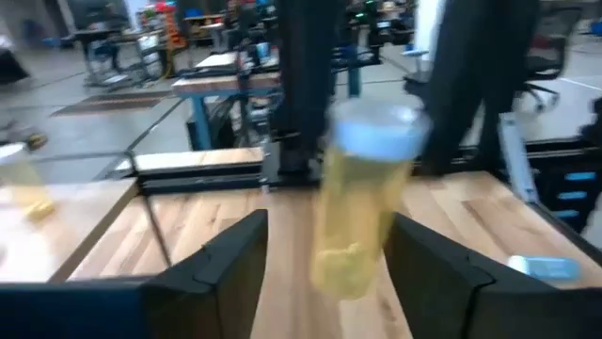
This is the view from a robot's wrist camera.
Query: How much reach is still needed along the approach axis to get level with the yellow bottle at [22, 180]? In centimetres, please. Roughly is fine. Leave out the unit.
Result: 14
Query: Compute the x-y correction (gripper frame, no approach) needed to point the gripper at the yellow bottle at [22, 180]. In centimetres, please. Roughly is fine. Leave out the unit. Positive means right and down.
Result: [-25, 4]
